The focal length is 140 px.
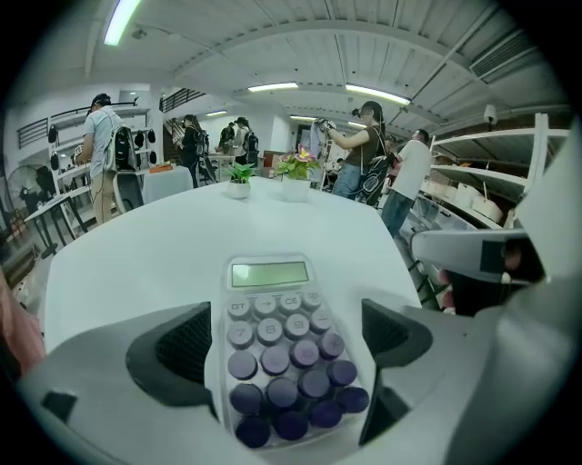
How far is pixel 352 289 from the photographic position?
152mm

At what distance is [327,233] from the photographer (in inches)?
10.32

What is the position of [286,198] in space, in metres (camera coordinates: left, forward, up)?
(0.004, 0.377, 0.102)

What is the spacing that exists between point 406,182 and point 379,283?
1.996 metres

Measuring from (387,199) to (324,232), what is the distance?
2.035 meters

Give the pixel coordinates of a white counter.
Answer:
(154, 251)

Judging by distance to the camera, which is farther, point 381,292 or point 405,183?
point 405,183

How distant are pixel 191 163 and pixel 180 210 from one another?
88.95 inches

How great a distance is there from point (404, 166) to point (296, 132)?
4.820 metres

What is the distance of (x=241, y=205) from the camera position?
1.031 ft

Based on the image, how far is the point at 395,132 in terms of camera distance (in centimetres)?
336.4

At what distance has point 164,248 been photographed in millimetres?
156

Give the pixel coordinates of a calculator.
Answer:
[284, 363]

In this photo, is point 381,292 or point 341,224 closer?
point 381,292

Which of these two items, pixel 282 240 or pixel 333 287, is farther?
pixel 282 240

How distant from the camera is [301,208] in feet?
1.172

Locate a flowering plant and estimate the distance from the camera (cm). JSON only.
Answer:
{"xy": [296, 173], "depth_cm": 32.2}

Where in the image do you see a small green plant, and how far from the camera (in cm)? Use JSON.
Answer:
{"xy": [239, 179], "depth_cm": 31.8}

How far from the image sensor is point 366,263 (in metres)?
0.199

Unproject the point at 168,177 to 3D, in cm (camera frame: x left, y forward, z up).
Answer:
(164.4, 145.2, 78.9)

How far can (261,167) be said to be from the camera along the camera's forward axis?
15.207 feet
